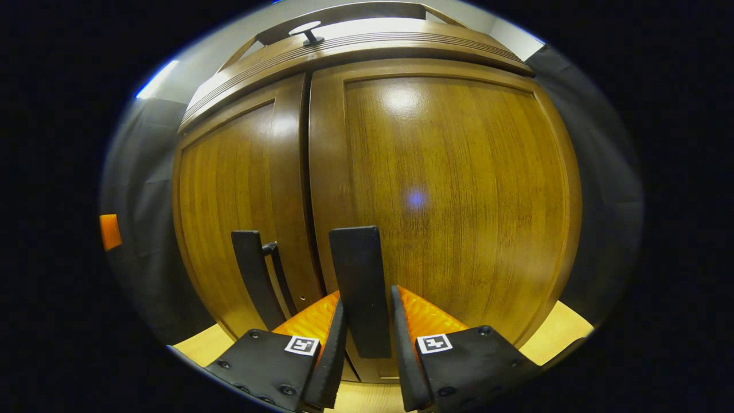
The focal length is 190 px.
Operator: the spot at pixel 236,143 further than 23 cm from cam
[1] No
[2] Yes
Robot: 1
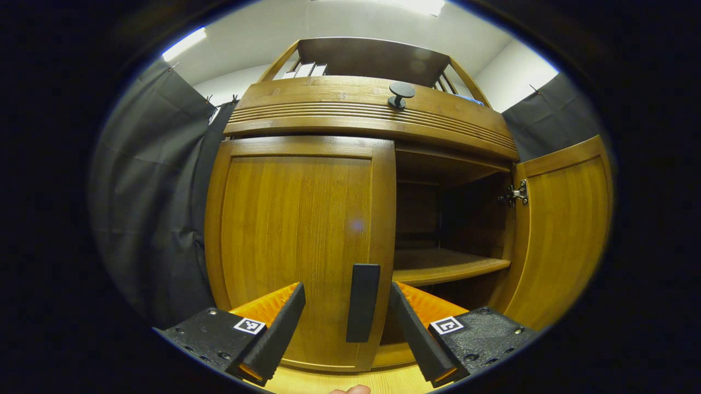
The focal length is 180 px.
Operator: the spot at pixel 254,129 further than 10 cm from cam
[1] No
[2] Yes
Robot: 2
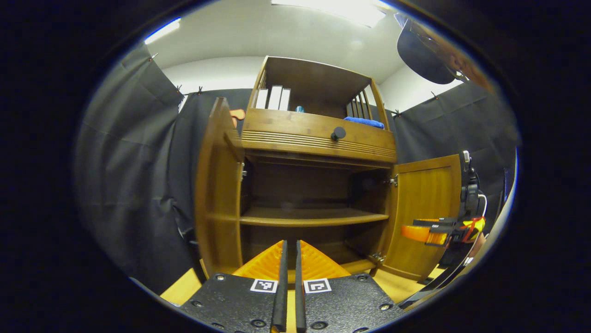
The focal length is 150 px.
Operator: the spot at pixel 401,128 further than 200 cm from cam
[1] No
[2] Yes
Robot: 1
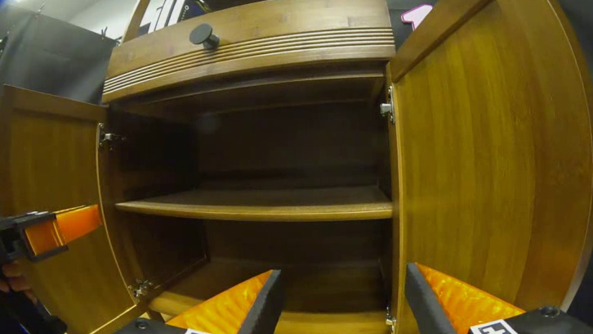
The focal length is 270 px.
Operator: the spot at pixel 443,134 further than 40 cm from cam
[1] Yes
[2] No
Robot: 2
